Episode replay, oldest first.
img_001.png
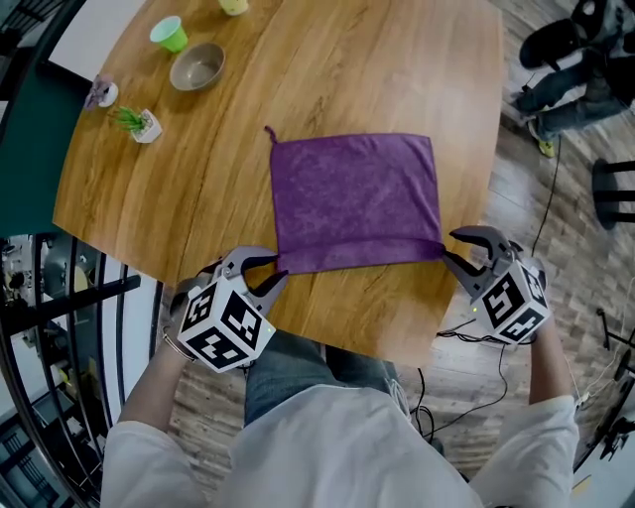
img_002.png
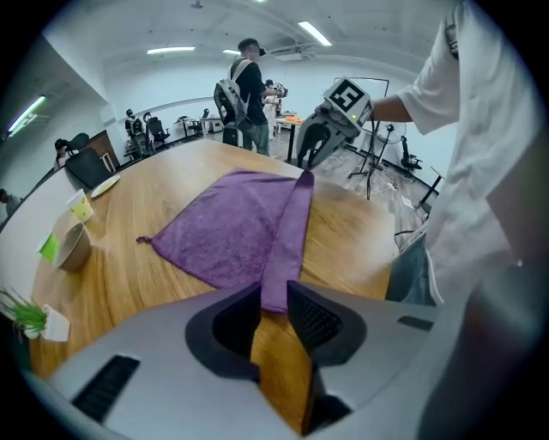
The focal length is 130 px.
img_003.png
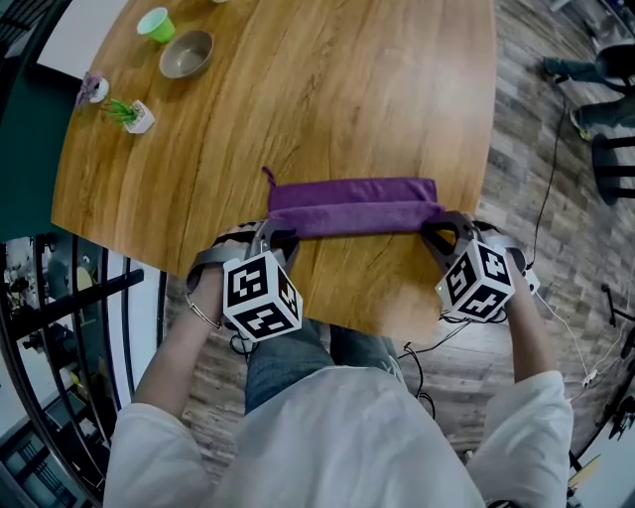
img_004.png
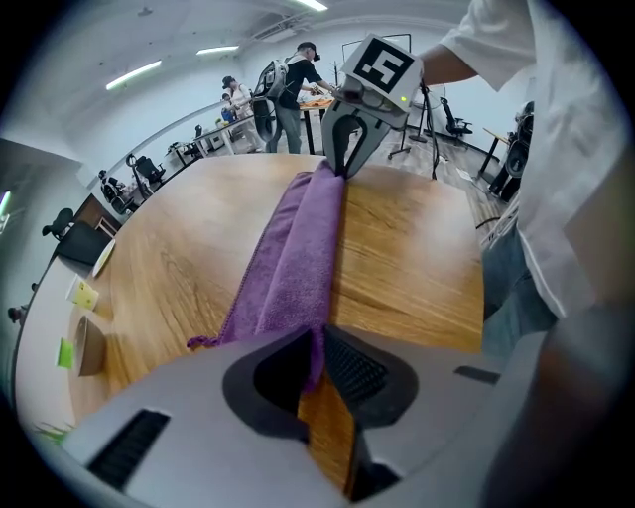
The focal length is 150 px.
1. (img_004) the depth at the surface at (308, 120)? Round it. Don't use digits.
Sixty-six inches
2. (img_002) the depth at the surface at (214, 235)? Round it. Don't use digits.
Seven inches
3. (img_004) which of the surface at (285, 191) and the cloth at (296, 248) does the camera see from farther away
The surface at (285, 191)
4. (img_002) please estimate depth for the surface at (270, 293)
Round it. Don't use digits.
Five inches
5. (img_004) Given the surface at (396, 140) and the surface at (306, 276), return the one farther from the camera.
The surface at (396, 140)
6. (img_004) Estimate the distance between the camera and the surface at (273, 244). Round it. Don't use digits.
Seven inches
